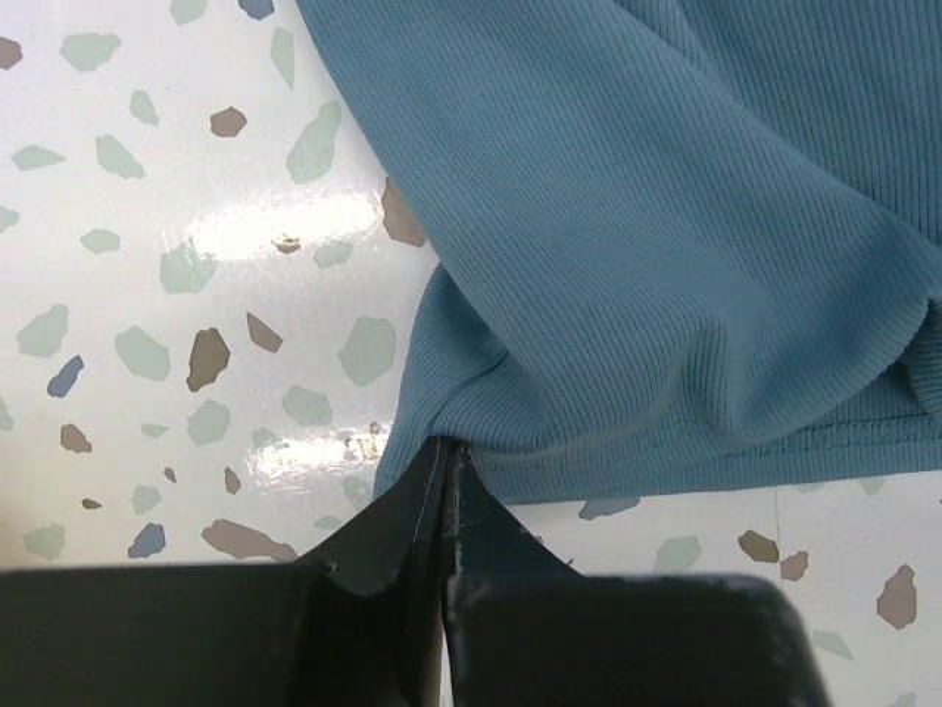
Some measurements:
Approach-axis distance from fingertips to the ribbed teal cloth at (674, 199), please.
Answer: Approx. 4.4 cm
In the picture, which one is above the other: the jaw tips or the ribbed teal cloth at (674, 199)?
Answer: The ribbed teal cloth at (674, 199)
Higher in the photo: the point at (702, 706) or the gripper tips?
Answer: The gripper tips
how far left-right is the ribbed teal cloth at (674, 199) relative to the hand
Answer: 5.7 cm to the right
